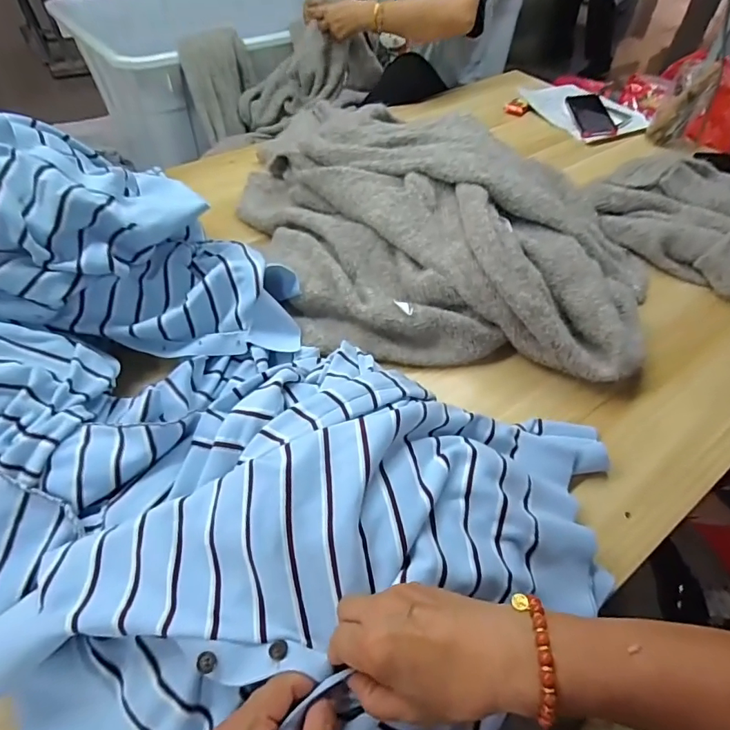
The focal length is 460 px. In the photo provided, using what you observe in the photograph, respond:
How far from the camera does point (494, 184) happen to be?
645 millimetres

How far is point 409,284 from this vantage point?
62.0 centimetres

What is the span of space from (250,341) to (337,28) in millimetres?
898

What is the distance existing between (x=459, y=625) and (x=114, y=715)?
0.27 metres

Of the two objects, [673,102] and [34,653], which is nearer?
[34,653]

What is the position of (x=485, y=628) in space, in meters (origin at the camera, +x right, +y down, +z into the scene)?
(0.071, 0.155, 0.272)

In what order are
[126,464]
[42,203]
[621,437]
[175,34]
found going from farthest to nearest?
[175,34] → [621,437] → [42,203] → [126,464]

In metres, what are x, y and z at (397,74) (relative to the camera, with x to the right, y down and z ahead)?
(0.080, -0.706, 1.126)

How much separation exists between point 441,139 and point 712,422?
21.59 inches

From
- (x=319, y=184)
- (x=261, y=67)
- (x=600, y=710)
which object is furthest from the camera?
(x=261, y=67)

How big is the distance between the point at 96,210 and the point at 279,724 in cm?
51.0

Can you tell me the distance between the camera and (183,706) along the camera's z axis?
335mm

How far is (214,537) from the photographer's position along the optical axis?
371 mm

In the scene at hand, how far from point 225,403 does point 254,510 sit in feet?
0.51

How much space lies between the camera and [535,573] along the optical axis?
407mm

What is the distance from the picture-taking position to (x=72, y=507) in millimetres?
427

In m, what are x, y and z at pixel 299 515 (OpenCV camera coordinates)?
(-0.051, 0.118, 0.364)

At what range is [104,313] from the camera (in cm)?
56.5

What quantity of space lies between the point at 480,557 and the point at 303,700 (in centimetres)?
16.6

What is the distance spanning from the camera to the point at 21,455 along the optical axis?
44.0cm

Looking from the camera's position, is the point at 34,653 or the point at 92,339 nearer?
the point at 34,653

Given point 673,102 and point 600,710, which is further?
point 673,102

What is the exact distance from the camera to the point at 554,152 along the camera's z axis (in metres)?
1.02
